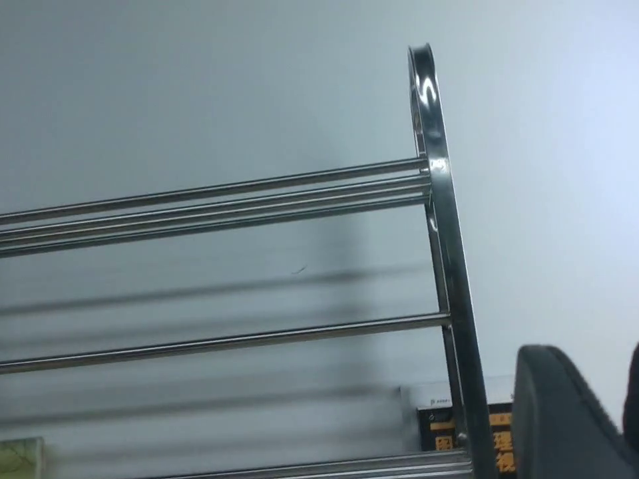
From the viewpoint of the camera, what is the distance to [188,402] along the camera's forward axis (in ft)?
2.852

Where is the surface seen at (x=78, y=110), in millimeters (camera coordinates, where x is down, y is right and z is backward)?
(-209, -390, -1011)

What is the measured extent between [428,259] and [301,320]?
20.7cm

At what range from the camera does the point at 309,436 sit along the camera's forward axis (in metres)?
0.841

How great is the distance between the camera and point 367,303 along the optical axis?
0.877 m

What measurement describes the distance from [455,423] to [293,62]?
61.2cm

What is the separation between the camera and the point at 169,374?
2.891 feet

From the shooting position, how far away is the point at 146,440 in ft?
2.832

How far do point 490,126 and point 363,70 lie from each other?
22.4 centimetres

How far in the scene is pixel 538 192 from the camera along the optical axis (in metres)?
0.903

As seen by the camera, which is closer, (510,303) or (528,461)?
(528,461)

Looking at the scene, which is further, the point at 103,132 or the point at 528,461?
the point at 103,132

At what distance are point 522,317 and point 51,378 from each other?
0.686m

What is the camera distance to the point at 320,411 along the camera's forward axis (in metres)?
0.847

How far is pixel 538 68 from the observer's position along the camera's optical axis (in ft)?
3.136

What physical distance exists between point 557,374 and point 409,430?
30.56 inches

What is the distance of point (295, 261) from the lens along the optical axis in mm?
904

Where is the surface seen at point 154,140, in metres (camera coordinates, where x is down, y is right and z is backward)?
(-0.157, -0.263, -0.984)

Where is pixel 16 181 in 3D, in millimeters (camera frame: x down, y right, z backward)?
(-91, -479, -992)

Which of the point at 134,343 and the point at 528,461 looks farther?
the point at 134,343

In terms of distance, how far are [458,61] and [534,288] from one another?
38.4 centimetres
